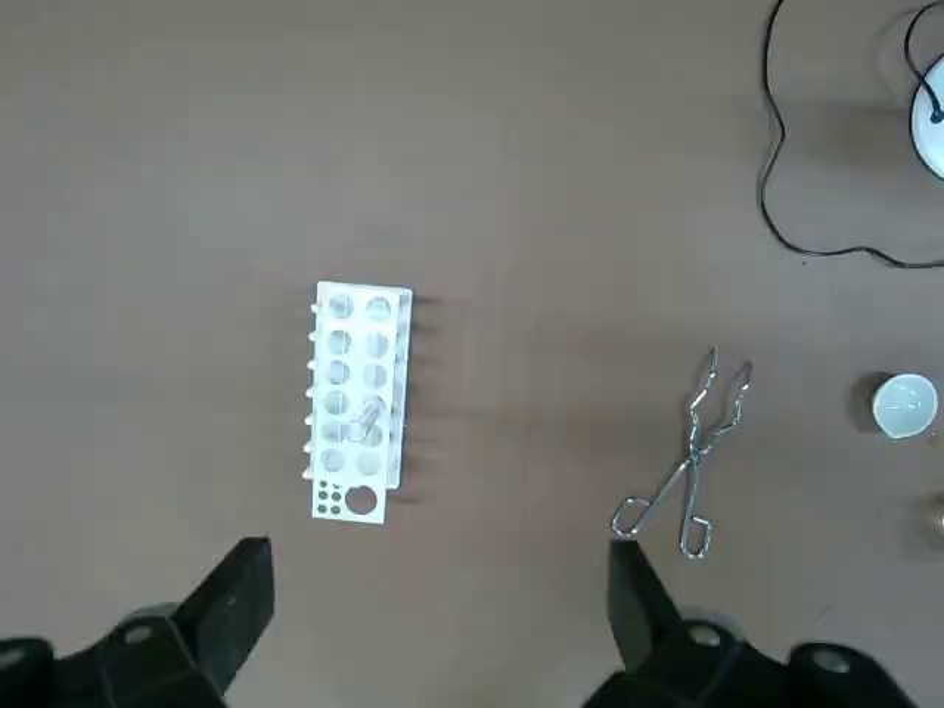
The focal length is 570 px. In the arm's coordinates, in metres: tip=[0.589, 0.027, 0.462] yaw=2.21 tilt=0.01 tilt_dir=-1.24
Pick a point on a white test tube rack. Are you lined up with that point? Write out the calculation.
White test tube rack: at (357, 403)
Going straight down, the gripper lands at: (478, 356)
Error right in the picture: about -0.110 m
Error up in the picture: about -0.033 m
Picture right, in the arm's axes = (cos(yaw), sin(yaw)) = (cos(2.21), sin(2.21)) = (-0.597, 0.803)
Picture up, in the arm's axes = (-sin(yaw), cos(yaw)) = (-0.803, -0.597)
Move = error right * picture right + error up * picture up = -0.110 * (-0.597, 0.803) + (-0.033) * (-0.803, -0.597) = (0.092, -0.069) m
Target = tip + move = (0.589, 0.027) + (0.092, -0.069) = (0.681, -0.042) m
Distance to move = sqrt(0.092^2 + (-0.069)^2) = 0.115 m
Lined up (within 0.02 m)? 0.115 >= 0.02, so no
